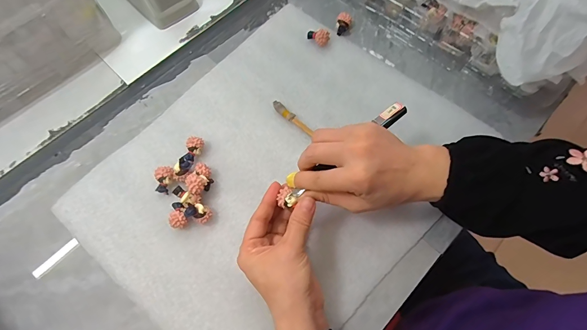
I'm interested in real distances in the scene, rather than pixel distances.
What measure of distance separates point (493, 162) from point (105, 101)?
17.91 inches

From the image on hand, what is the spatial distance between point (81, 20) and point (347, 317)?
1.547 feet

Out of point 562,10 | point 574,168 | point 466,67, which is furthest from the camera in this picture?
point 466,67

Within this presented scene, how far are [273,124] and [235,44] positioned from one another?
5.73 inches

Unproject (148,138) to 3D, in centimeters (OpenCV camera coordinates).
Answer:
(-17.8, -3.3, 39.5)

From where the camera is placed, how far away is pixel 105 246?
1.128 ft

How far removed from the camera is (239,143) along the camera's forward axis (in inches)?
15.36

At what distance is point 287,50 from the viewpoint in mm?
444

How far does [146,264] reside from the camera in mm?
338

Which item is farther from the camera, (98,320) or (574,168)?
(98,320)

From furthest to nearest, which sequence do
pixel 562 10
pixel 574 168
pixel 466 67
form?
pixel 466 67 → pixel 562 10 → pixel 574 168

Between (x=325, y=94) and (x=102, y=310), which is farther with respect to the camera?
(x=325, y=94)

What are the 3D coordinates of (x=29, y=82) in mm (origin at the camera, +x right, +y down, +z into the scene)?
(-334, -104, 407)

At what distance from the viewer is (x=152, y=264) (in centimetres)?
33.8

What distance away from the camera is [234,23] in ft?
1.558

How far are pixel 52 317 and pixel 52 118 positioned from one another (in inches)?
9.55

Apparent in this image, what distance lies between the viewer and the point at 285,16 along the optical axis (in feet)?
1.537

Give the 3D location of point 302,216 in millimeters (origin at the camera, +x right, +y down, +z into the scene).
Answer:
(8, 46, 291)

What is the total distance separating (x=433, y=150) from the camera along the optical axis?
0.294 m

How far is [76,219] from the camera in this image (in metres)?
0.355

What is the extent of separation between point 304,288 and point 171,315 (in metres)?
0.145

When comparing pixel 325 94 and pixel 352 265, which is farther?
pixel 325 94

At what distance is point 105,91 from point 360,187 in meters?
0.367
